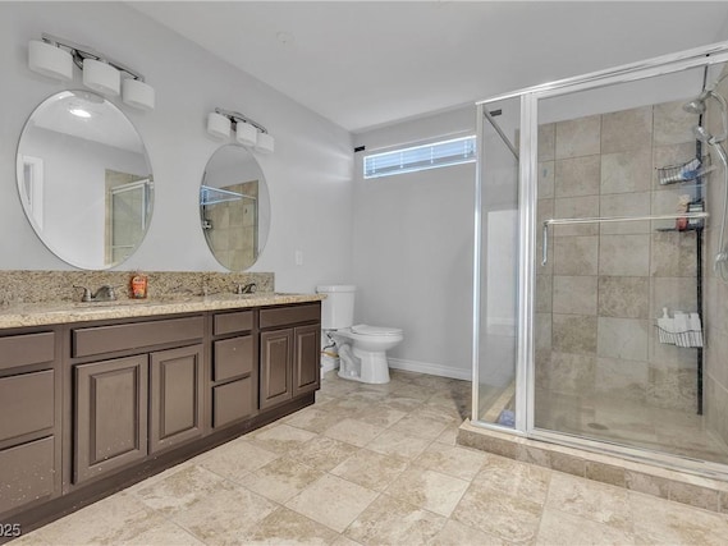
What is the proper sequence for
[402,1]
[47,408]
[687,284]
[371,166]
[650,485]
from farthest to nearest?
1. [371,166]
2. [687,284]
3. [402,1]
4. [650,485]
5. [47,408]

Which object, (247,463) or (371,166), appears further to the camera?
(371,166)

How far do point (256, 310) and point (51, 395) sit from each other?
1.04 meters

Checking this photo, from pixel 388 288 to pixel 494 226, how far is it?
1692 mm

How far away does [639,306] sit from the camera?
2692 mm

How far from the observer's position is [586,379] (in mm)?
2805

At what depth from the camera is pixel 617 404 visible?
2528 millimetres

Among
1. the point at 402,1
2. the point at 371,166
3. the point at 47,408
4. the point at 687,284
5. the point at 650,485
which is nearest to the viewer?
the point at 47,408

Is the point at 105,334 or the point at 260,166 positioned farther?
the point at 260,166

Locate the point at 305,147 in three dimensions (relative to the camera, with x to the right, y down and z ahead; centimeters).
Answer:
(-54, -113, 338)

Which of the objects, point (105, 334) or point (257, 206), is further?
point (257, 206)

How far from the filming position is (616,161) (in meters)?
2.76

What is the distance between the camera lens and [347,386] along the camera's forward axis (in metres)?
3.23

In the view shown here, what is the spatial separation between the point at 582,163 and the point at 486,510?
250 cm

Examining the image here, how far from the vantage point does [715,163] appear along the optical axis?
84.8 inches

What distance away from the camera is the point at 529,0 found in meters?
2.06

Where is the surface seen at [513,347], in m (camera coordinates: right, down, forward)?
(0.87, 0.43, 2.20)

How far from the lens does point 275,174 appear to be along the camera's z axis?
3078 millimetres

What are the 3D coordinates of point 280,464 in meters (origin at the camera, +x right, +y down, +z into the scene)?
(-0.43, 0.98, 1.90)

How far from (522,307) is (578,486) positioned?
0.89 metres

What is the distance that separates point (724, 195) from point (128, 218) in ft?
10.8

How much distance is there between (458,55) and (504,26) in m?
0.37

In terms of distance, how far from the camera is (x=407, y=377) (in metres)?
3.51
